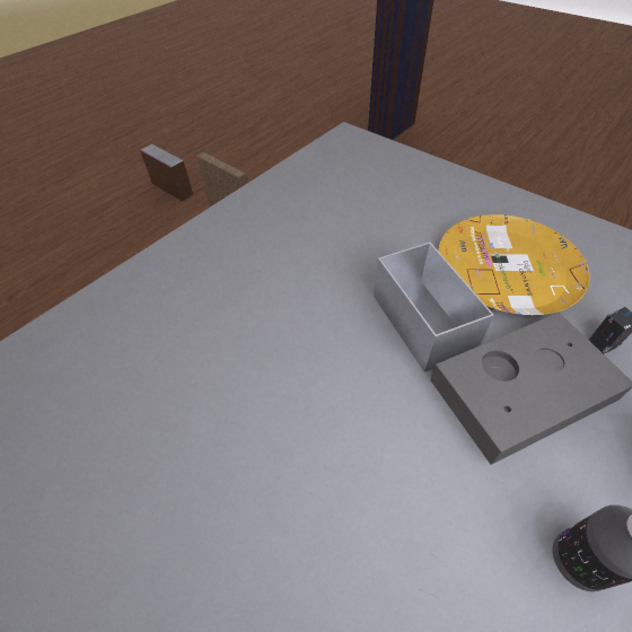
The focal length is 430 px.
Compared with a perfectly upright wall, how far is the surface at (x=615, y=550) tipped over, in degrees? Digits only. 32
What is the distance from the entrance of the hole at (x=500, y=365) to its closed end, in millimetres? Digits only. 13
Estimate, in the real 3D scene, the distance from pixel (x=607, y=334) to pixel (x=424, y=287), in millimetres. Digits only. 268
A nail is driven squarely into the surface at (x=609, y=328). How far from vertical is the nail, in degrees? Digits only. 90
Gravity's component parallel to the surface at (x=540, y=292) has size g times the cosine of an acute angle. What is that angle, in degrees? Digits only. 90
